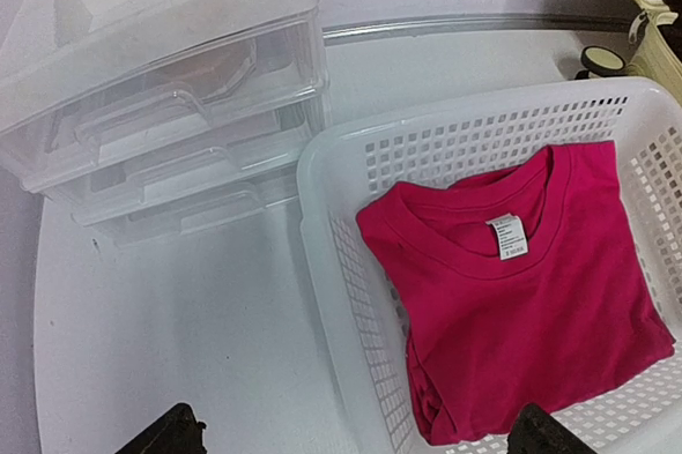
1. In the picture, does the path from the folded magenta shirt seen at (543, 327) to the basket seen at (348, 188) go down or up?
Up
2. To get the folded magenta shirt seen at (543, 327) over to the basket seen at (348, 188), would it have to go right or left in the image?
Left
